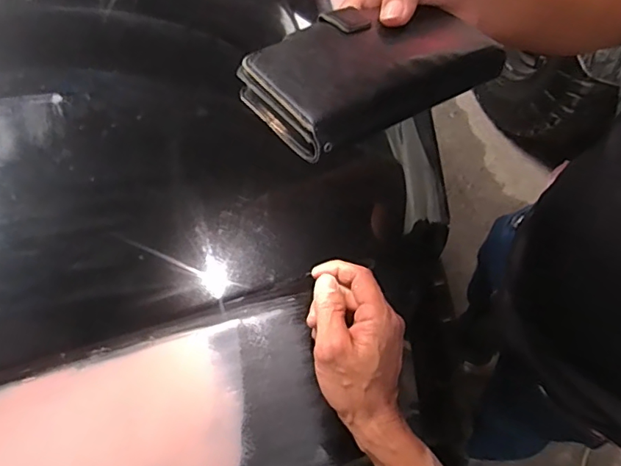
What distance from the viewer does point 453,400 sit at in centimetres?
76.7

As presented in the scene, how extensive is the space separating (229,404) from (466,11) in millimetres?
351

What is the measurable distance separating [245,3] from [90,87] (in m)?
0.21

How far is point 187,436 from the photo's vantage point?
14.62 inches

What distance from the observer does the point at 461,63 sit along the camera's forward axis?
0.31 metres

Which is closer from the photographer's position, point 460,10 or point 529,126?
point 460,10

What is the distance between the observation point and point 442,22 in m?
0.35

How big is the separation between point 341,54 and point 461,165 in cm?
162.1

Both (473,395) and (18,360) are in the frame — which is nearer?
(18,360)

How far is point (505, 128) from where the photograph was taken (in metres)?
1.80

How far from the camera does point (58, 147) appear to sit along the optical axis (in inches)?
16.63

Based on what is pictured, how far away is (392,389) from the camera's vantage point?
37.8 centimetres

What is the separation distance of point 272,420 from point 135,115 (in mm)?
291

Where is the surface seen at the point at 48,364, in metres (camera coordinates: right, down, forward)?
(-0.187, 0.093, 0.357)

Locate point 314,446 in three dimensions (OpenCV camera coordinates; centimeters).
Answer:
(0.3, 16.9, 39.7)

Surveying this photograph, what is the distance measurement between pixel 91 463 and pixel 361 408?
19.2 cm

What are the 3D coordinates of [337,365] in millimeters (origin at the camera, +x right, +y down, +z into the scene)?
(20, 96, 361)

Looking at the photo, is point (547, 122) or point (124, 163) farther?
point (547, 122)

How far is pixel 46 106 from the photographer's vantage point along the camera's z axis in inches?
17.09

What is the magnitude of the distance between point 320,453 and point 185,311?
155 millimetres

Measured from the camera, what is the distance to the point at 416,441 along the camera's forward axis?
37.1 cm

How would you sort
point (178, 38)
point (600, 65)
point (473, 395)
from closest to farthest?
point (178, 38) → point (473, 395) → point (600, 65)

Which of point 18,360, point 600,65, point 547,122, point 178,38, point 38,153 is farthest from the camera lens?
point 547,122
